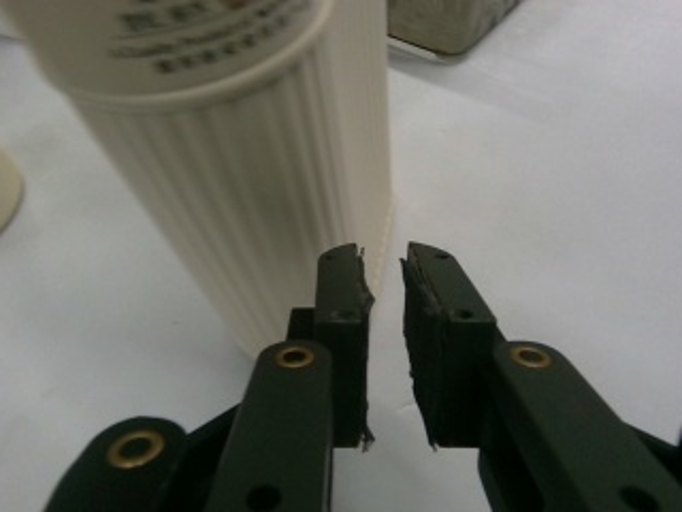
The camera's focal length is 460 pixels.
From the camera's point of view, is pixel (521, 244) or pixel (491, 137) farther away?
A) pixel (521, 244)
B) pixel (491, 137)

B)

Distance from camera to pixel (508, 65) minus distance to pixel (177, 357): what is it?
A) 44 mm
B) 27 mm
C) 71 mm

C)

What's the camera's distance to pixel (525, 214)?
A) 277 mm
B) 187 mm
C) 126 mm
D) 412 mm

B)

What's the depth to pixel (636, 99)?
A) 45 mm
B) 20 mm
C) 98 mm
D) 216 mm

D)

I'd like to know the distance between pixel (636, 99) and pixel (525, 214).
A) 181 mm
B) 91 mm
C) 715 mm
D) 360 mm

B)

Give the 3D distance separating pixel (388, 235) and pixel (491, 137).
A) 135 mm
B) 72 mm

B)

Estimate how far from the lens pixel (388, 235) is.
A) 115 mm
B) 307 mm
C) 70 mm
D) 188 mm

D)

